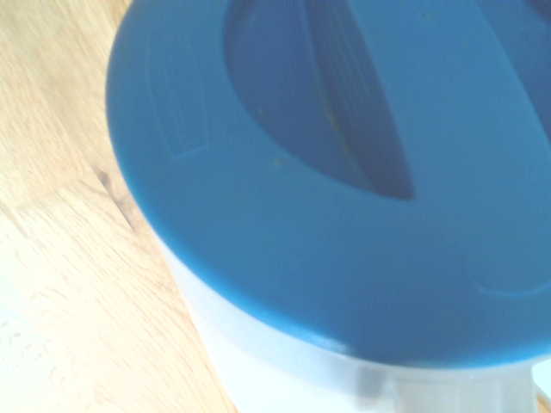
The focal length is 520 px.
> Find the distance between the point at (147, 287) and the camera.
16.3 inches
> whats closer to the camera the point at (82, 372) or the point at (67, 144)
the point at (67, 144)
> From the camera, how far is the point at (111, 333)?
16.8 inches
